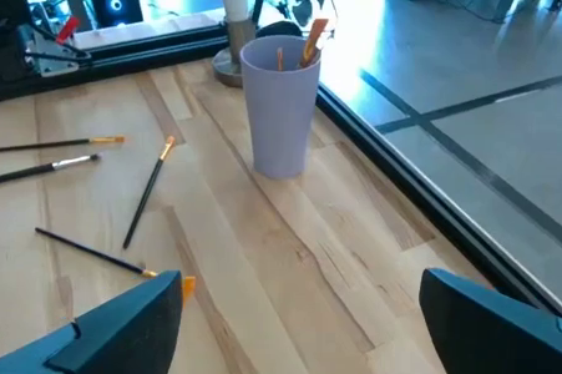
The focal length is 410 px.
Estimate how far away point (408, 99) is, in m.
2.176
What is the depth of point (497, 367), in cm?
7.7
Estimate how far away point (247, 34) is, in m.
0.557
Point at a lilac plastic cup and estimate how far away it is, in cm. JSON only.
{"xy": [279, 91], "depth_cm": 36.6}
